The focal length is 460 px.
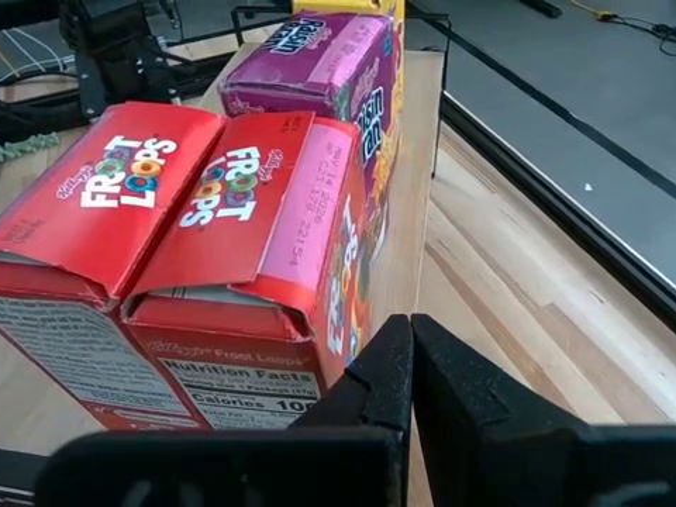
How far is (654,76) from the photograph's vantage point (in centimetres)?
229.9

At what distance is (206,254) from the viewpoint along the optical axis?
0.096m

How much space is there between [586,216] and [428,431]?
442 mm

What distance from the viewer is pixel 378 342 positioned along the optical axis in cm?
8.6

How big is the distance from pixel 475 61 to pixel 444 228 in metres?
2.440

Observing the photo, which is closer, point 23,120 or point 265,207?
point 265,207

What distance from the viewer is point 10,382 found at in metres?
0.392

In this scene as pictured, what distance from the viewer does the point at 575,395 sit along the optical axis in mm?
346

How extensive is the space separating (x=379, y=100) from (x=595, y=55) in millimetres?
2929

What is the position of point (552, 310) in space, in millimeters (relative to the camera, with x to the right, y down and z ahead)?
(194, 52, 400)

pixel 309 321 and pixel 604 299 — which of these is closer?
pixel 309 321

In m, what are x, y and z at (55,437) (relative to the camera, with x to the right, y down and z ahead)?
(-0.213, 0.139, 0.358)

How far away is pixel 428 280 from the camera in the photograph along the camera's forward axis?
0.432m

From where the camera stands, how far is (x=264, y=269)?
3.62 inches

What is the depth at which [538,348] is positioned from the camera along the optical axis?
37.6 centimetres

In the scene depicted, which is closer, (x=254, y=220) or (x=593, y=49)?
(x=254, y=220)

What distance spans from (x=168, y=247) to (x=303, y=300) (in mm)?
34
